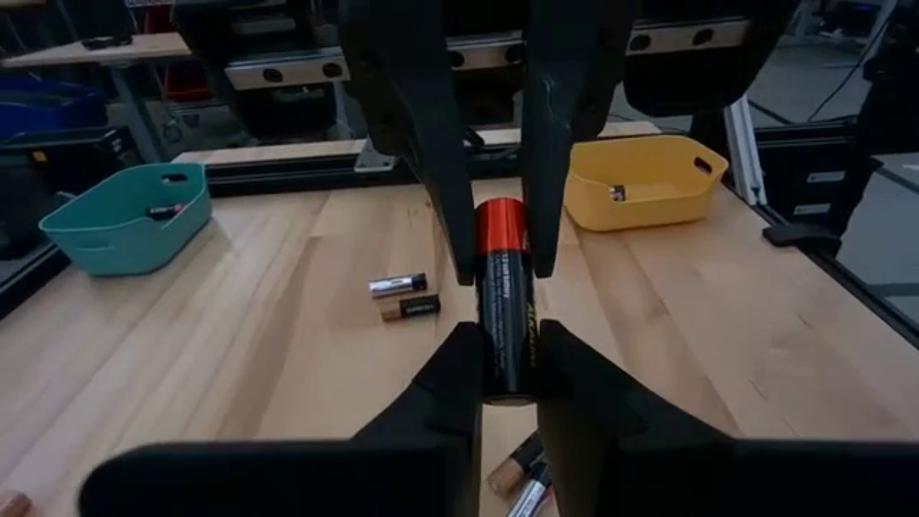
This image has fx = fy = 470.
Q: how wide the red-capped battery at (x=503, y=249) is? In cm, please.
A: 1.2 cm
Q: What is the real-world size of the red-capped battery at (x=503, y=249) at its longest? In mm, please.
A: 48 mm
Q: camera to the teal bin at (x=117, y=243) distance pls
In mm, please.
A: 427 mm
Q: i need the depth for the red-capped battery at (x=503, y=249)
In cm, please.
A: 10.8 cm
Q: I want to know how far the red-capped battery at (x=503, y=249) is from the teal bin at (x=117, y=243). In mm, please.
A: 460 mm
